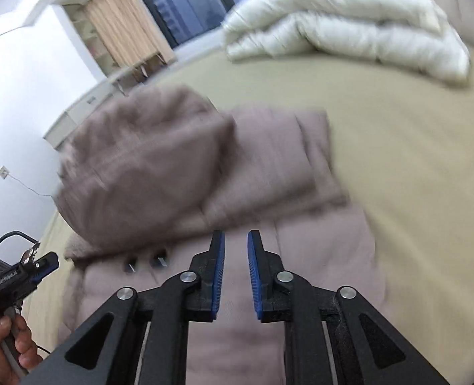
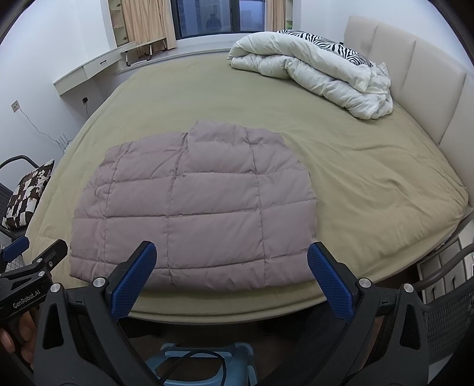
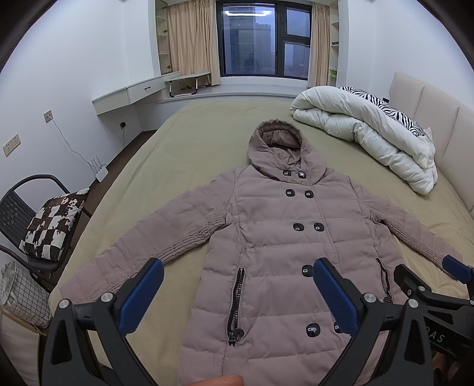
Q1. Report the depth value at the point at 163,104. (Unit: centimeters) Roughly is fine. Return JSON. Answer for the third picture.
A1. {"value_cm": 206}

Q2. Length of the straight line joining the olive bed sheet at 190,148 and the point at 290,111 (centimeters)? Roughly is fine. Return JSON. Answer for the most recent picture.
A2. {"value_cm": 72}

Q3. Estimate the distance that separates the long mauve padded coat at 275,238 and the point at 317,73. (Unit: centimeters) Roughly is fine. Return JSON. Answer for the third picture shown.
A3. {"value_cm": 288}

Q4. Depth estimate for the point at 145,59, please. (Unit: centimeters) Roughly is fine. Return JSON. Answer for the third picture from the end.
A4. {"value_cm": 224}

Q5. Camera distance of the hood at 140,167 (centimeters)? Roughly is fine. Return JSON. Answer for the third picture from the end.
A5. {"value_cm": 21}

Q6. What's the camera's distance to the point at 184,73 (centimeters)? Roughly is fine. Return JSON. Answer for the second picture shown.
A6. {"value_cm": 94}

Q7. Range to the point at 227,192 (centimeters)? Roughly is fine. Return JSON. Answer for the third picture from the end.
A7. {"value_cm": 23}

